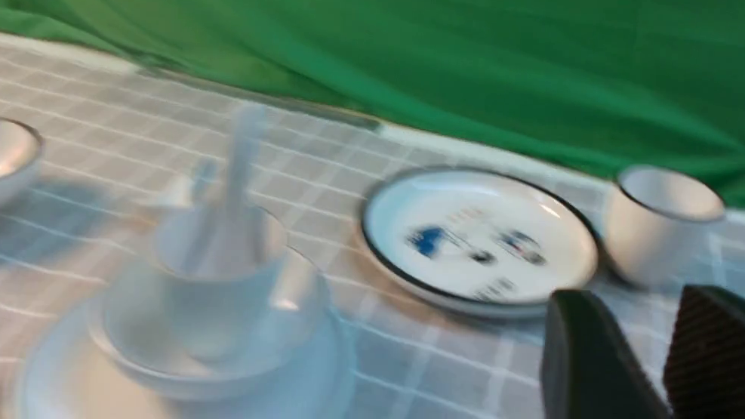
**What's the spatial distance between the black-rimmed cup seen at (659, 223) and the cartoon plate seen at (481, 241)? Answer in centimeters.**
13.3

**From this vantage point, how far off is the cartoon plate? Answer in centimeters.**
54.5

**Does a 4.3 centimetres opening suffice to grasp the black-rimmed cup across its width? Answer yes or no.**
no

